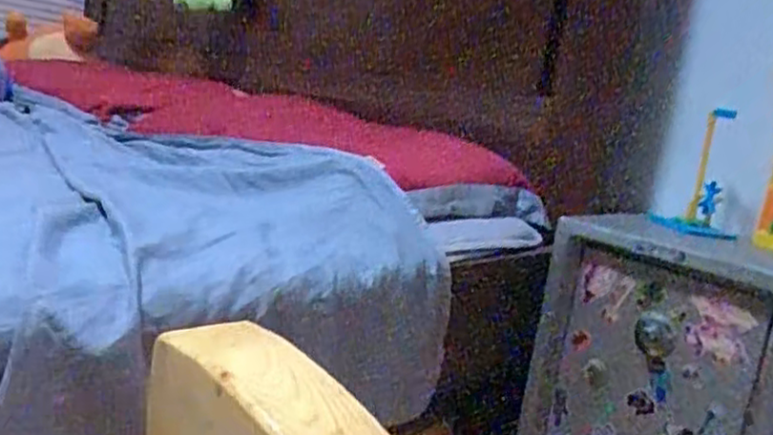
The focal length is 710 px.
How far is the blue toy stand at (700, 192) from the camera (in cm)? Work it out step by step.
Endpoints: (719, 107), (719, 239)
Real size: about 20.0 cm
Size in the image = 239 - 107 = 132 px
Depth = focal length * real size / size in the image = 710 * 20.0 / 132 = 107.6 cm
